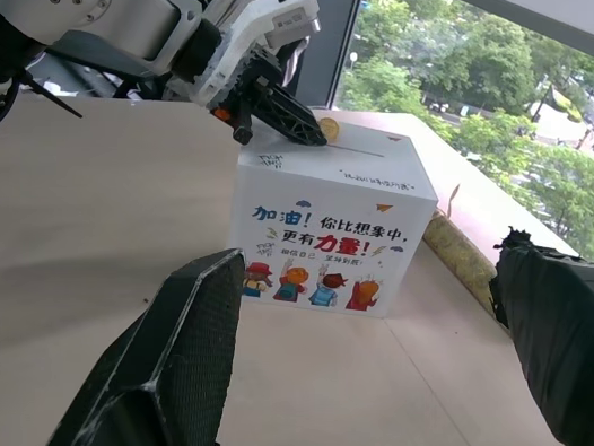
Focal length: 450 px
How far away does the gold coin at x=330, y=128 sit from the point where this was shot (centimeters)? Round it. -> It's roughly 42 cm from the lens.
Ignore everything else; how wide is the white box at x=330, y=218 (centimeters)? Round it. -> Just about 17 cm.
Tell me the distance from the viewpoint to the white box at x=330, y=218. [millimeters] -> It's 380 mm away.
